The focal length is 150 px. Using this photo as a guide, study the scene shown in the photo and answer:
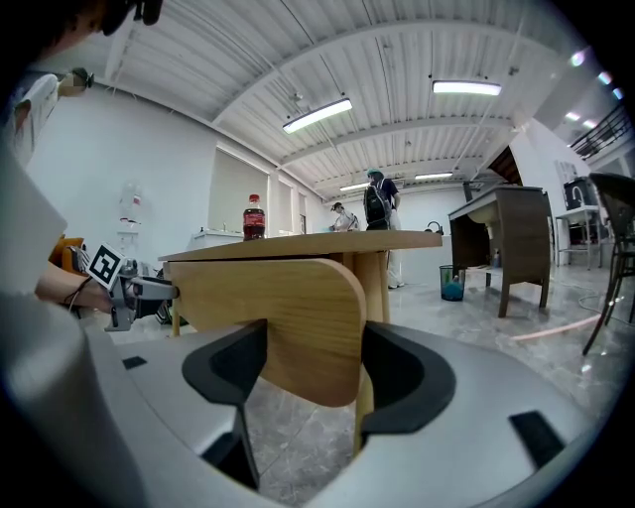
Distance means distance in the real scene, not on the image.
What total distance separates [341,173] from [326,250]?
506.3 cm

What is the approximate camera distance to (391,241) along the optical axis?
11.4cm

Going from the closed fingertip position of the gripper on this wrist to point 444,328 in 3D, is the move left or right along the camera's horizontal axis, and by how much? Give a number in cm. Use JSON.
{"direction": "right", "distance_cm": 72.3}

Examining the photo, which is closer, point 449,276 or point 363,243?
point 363,243

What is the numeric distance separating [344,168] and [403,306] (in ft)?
13.998

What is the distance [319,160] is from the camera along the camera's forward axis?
3.743 meters

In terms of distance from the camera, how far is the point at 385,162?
3738mm

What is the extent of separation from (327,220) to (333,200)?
0.853 metres

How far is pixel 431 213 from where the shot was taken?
424.0 centimetres

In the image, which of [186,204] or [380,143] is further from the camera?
[380,143]

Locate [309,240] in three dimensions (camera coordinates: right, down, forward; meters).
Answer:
(-0.004, -0.008, 0.115)

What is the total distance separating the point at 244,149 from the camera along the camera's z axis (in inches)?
107.52

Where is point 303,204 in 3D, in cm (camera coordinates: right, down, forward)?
(-39.4, -158.8, 508.6)

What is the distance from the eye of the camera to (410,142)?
2.784 m

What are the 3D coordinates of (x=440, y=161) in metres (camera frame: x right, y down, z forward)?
(3.659, -2.605, 3.230)

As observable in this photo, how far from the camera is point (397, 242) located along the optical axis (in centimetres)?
11.4

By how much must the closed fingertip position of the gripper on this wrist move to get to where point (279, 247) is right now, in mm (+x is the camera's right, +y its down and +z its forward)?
(-22, -55, 16)

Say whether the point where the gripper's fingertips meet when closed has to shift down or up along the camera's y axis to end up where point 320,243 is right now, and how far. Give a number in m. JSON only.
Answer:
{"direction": "up", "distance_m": 0.058}

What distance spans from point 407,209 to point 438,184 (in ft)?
4.818

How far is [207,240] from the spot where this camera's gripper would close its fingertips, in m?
2.041

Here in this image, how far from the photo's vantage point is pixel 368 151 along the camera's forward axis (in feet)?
10.847

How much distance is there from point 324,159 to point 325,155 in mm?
170

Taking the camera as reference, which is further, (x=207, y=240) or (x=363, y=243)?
(x=207, y=240)

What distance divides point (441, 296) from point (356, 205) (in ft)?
16.227

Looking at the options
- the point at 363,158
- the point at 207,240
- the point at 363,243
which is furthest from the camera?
the point at 363,158

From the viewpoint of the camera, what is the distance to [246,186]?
3.010 metres

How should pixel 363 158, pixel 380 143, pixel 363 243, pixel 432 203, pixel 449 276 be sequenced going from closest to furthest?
pixel 363 243 → pixel 449 276 → pixel 380 143 → pixel 363 158 → pixel 432 203
